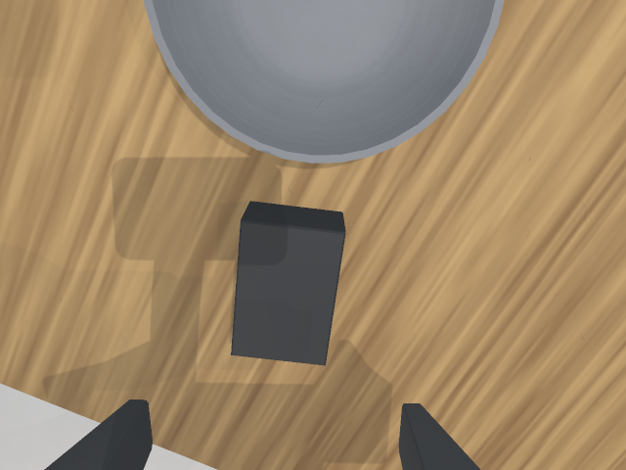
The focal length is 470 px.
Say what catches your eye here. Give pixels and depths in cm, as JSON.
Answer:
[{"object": "box", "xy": [287, 282], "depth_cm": 20.0}]

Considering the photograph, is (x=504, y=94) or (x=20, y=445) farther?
(x=20, y=445)

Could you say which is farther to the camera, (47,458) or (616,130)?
(47,458)

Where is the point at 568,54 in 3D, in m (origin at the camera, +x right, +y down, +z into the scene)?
(0.106, -0.075, 0.196)

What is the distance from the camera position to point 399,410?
259mm

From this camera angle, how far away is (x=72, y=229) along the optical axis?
22.6 cm

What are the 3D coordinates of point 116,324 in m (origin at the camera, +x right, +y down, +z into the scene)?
(-0.101, 0.046, 0.243)

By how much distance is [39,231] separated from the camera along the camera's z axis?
0.742 ft

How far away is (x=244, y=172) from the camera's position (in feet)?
0.706

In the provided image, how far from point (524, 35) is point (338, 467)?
24.0cm

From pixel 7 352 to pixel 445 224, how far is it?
0.234 meters

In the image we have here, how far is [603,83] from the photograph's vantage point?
7.87 inches

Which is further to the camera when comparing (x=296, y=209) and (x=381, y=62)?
(x=296, y=209)

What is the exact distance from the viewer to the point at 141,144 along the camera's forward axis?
21.1 centimetres

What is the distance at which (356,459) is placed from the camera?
0.271m

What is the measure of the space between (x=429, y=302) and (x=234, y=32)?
15.2cm

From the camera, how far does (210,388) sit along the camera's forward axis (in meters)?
0.255

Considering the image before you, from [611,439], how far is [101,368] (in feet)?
0.925
